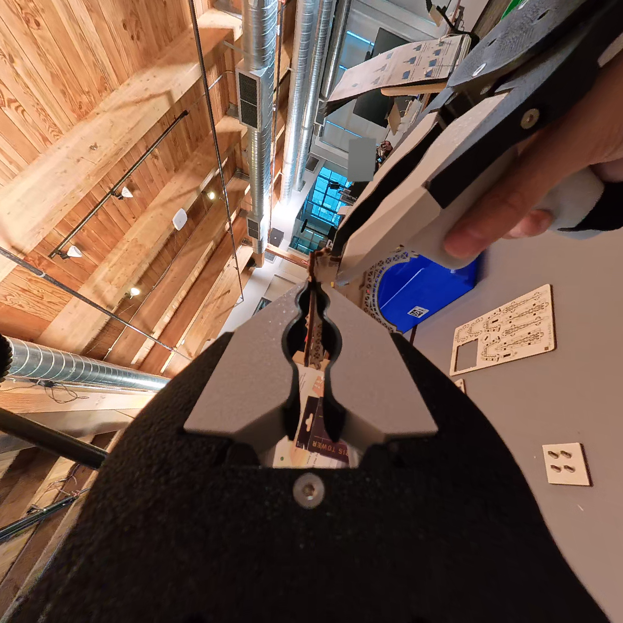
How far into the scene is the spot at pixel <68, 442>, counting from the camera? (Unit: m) 0.757m
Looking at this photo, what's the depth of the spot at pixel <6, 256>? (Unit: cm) 170.7cm
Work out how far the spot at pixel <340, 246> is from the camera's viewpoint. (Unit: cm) 16.8cm
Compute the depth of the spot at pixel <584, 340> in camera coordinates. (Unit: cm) 25.3cm
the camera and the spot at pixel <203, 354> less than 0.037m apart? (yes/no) no
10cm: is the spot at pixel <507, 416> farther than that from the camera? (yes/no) yes
